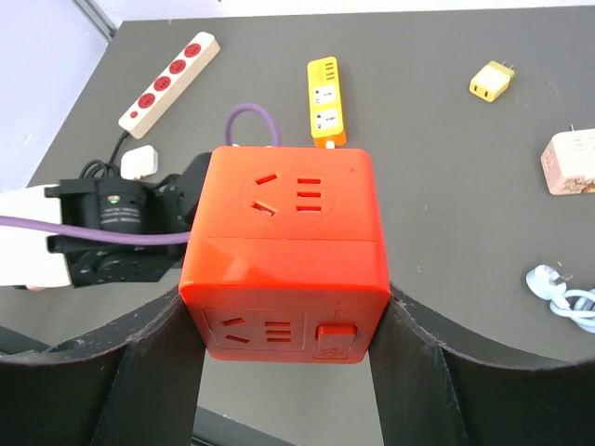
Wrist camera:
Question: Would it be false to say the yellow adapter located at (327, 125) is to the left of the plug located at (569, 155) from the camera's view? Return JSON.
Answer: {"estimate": "no"}

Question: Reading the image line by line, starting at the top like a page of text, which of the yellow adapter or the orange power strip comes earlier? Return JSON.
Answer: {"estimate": "the yellow adapter"}

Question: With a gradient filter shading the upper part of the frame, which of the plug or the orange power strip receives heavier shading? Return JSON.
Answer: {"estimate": "the plug"}

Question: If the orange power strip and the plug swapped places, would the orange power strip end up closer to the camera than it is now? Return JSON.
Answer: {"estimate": "no"}

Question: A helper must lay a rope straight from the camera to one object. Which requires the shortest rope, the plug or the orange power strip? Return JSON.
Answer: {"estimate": "the orange power strip"}

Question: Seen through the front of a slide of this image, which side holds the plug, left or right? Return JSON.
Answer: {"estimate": "right"}

